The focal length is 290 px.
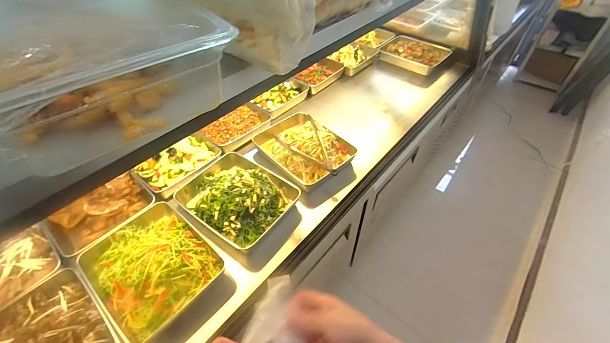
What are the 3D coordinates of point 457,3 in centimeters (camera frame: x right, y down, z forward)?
(94.6, -104.5, 180.8)

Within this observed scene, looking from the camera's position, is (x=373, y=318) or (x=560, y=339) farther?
(x=373, y=318)

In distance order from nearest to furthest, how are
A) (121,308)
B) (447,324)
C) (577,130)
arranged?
(121,308) → (447,324) → (577,130)

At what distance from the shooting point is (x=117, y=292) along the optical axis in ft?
2.199

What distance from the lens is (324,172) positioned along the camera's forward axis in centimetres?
90.4

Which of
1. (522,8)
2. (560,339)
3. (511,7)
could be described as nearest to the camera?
(560,339)

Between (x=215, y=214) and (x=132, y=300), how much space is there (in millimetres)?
254

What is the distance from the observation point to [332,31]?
0.558m

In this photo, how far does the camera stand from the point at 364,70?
1419 mm

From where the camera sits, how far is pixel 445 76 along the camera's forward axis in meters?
1.435

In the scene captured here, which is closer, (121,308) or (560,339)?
(121,308)

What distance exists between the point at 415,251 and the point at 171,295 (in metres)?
1.273

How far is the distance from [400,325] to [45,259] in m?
1.322

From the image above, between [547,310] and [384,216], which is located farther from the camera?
[384,216]

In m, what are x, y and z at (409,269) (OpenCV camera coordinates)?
(0.552, 0.515, 1.536)

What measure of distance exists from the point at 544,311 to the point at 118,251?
56.16 inches

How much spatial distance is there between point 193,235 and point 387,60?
1162 mm

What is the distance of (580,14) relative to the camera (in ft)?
6.478

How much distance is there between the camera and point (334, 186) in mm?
943

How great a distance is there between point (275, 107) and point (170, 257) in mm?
660

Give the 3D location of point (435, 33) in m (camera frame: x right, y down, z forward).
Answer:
(0.671, -0.711, 1.496)

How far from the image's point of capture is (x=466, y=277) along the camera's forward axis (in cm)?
144.8

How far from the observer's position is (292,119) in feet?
3.555
